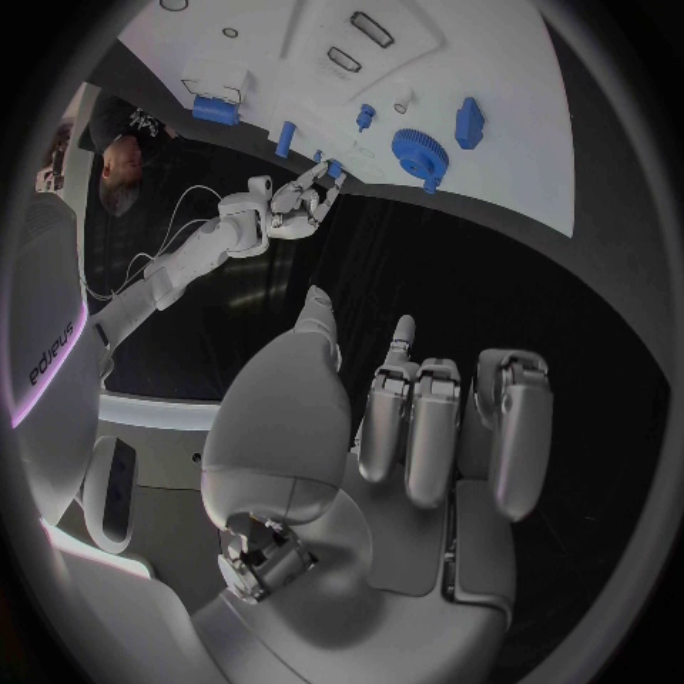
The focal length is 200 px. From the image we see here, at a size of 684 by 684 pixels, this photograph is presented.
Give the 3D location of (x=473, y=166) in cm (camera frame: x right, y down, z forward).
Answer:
(12.7, -13.7, 13.2)

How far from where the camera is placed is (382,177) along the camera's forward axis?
0.30 m

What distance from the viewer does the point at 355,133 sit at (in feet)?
0.63

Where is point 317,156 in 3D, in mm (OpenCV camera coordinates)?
(-41, -239, 255)

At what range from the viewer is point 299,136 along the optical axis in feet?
0.71

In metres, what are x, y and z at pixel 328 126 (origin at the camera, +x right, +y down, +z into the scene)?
(-0.018, -0.220, 0.188)

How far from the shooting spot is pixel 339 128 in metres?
0.19

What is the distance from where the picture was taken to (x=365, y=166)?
0.926 feet

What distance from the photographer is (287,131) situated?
0.19 m

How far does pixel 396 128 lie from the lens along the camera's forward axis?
0.492 ft

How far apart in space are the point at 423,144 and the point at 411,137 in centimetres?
1.4

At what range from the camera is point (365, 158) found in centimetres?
25.5

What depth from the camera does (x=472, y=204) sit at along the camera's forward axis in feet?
0.71
